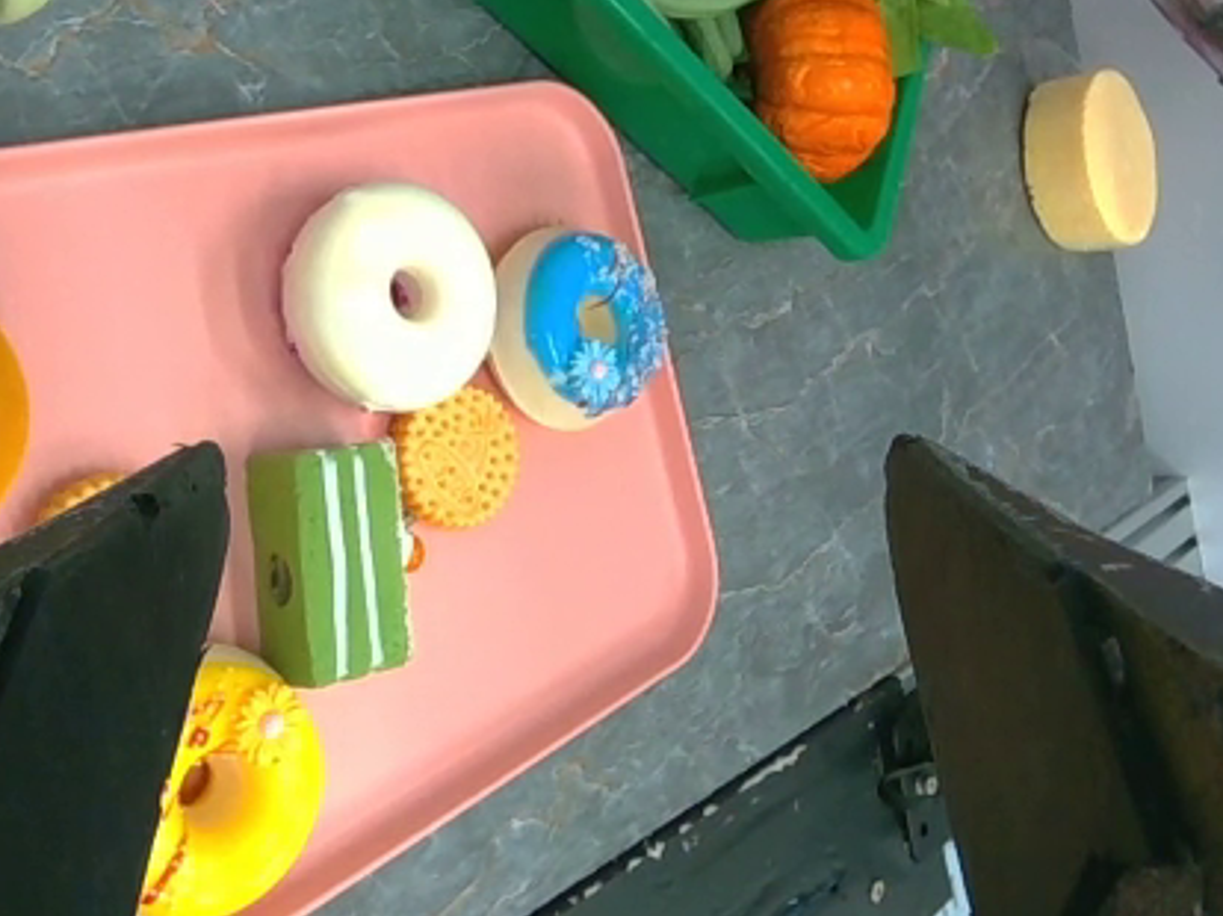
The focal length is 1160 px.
Query: Is the white donut at (382, 356) more than 10 cm in width? Format: JSON
Result: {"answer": false}
Query: which is deeper the blue donut at (598, 373) or the yellow donut at (243, 787)
Format: JSON
Result: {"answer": "blue donut"}
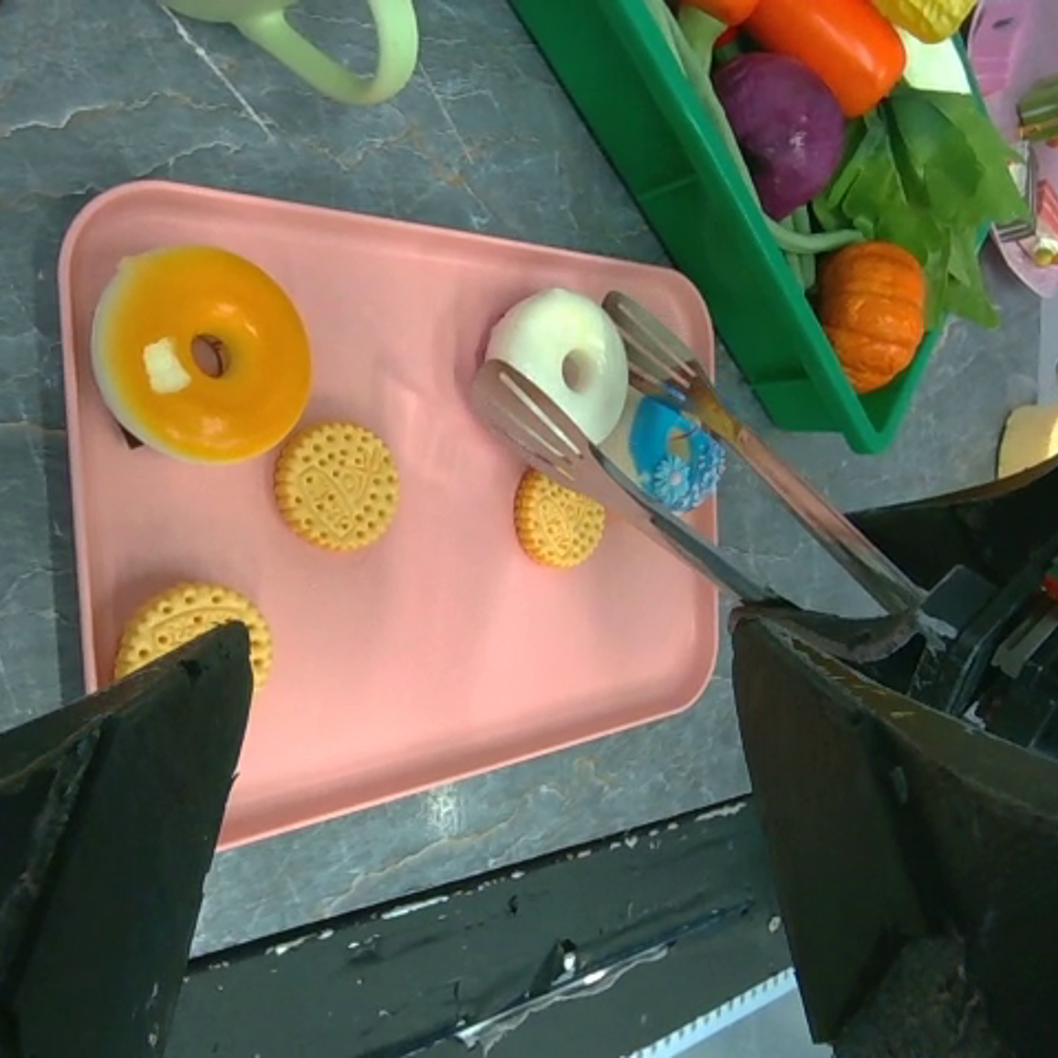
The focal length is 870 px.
Query: Is the orange iced donut at (201, 353) more than 10 cm in width? Format: JSON
Result: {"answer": false}
Query: which is deeper the white donut at (554, 336) or the orange iced donut at (201, 353)
Format: JSON
Result: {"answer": "white donut"}
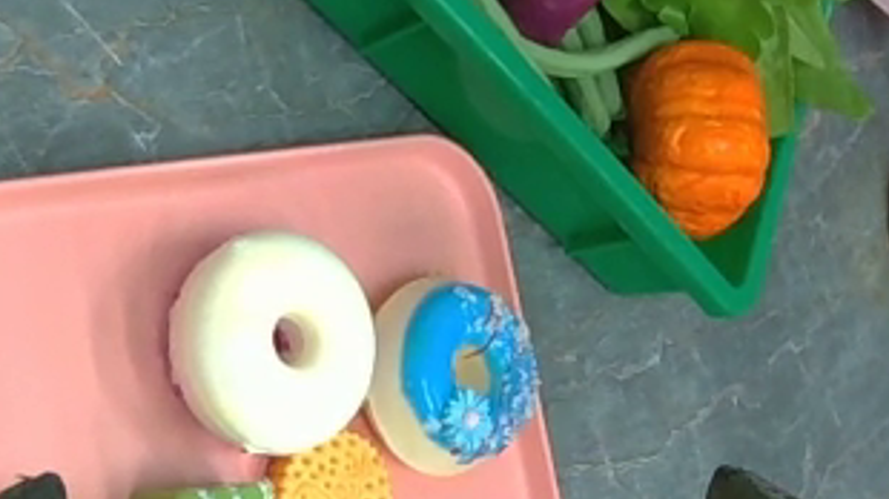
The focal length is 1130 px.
Query: which is deeper the blue donut at (460, 319) or the pink tray at (21, 293)
Format: JSON
Result: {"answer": "blue donut"}
